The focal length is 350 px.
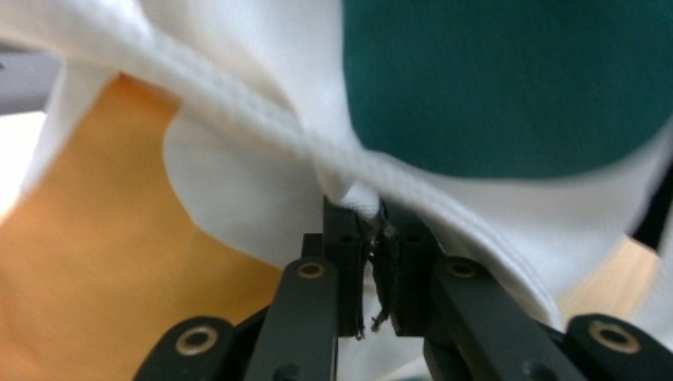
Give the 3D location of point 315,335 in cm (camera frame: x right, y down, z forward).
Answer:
(-0.3, 2.3, 5.5)

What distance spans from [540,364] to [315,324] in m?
0.035

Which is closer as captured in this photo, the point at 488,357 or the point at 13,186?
the point at 488,357

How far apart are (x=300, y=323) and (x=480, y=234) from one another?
0.159 feet

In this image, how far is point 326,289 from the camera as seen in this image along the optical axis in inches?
2.56

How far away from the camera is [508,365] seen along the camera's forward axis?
0.050 metres

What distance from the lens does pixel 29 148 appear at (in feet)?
0.997

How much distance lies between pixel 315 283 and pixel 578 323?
46mm

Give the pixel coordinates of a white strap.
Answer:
(237, 102)

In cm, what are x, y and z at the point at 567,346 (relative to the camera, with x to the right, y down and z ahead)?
(3.9, 2.6, 5.8)

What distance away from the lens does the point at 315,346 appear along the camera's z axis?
0.175ft

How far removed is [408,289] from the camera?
0.257 ft

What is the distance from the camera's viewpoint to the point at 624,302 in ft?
0.953

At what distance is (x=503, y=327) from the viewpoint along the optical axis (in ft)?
0.185

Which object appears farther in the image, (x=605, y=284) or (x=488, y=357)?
(x=605, y=284)

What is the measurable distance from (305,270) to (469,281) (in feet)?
0.106

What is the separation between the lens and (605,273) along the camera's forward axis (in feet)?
1.025
